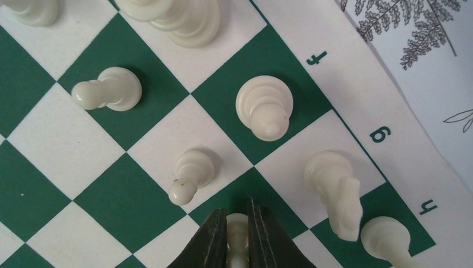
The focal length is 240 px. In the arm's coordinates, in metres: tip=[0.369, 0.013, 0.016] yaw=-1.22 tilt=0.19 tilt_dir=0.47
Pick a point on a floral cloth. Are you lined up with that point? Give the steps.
Floral cloth: pixel (424, 50)
Going straight down, the gripper lands at: (242, 221)
Offset right in the image ≈ 0.063 m
Offset up in the image ≈ 0.063 m
Image right, in the arm's axes = (cos(yaw), sin(yaw)) = (cos(-1.22), sin(-1.22)) = (0.344, -0.939)
Image up, in the arm's axes = (-sin(yaw), cos(yaw)) = (0.939, 0.344)
Move = offset right * image right + offset up * image up = 0.063 * (0.344, -0.939) + 0.063 * (0.939, 0.344) = (0.081, -0.037) m
New position = tip + move = (0.369, 0.013) + (0.081, -0.037) = (0.450, -0.024) m
Distance to move = sqrt(0.081^2 + (-0.037)^2) = 0.089 m
Lined up (within 0.02 m)? 0.089 >= 0.02, so no
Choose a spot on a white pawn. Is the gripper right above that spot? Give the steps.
White pawn: pixel (237, 230)
Going straight down, the gripper lands at: (242, 221)
Offset right in the image ≈ -0.002 m
Offset up in the image ≈ -0.002 m
Image right, in the arm's axes = (cos(yaw), sin(yaw)) = (cos(-1.22), sin(-1.22)) = (0.344, -0.939)
Image up, in the arm's axes = (-sin(yaw), cos(yaw)) = (0.939, 0.344)
Move = offset right * image right + offset up * image up = -0.002 * (0.344, -0.939) + (-0.002) * (0.939, 0.344) = (-0.003, 0.001) m
New position = tip + move = (0.369, 0.013) + (-0.003, 0.001) = (0.366, 0.014) m
Distance to move = sqrt((-0.003)^2 + 0.001^2) = 0.003 m
Lined up (within 0.02 m)? 0.003 < 0.02, so yes
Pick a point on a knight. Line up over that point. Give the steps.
Knight: pixel (337, 197)
Going straight down, the gripper lands at: (242, 221)
Offset right in the image ≈ 0.029 m
Offset up in the image ≈ 0.021 m
Image right, in the arm's axes = (cos(yaw), sin(yaw)) = (cos(-1.22), sin(-1.22)) = (0.344, -0.939)
Image up, in the arm's axes = (-sin(yaw), cos(yaw)) = (0.939, 0.344)
Move = offset right * image right + offset up * image up = 0.029 * (0.344, -0.939) + 0.021 * (0.939, 0.344) = (0.030, -0.020) m
New position = tip + move = (0.369, 0.013) + (0.030, -0.020) = (0.399, -0.007) m
Distance to move = sqrt(0.030^2 + (-0.020)^2) = 0.036 m
Lined up already (within 0.02 m)? 0.036 >= 0.02, so no
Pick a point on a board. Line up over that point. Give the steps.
Board: pixel (72, 145)
Going straight down, the gripper lands at: (242, 221)
Offset right in the image ≈ -0.070 m
Offset up in the image ≈ 0.030 m
Image right, in the arm's axes = (cos(yaw), sin(yaw)) = (cos(-1.22), sin(-1.22)) = (0.344, -0.939)
Image up, in the arm's axes = (-sin(yaw), cos(yaw)) = (0.939, 0.344)
Move = offset right * image right + offset up * image up = -0.070 * (0.344, -0.939) + 0.030 * (0.939, 0.344) = (0.004, 0.076) m
New position = tip + move = (0.369, 0.013) + (0.004, 0.076) = (0.373, 0.089) m
Distance to move = sqrt(0.004^2 + 0.076^2) = 0.076 m
Lined up already (within 0.02 m)? 0.076 >= 0.02, so no
